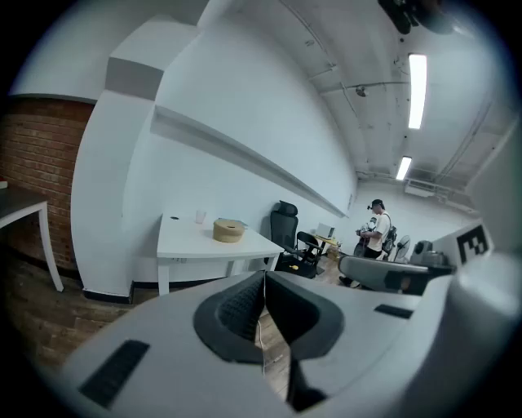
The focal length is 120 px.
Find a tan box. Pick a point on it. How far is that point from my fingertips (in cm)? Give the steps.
Where the fingertips would meet: pixel (271, 265), depth: about 11.0 cm
Tan box: pixel (228, 230), depth: about 72.4 cm
Forward = object depth - fingertip depth = 72.4 - 11.0 = 61.4 cm
Right of the fingertips: about -21.4 cm
Down from the fingertips: about 7.8 cm
Straight-line distance = sqrt(forward^2 + right^2 + down^2) = sqrt(61.4^2 + (-21.4)^2 + 7.8^2) = 65.5 cm
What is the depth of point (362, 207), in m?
4.14
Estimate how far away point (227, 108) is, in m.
0.81
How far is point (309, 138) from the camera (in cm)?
161.3
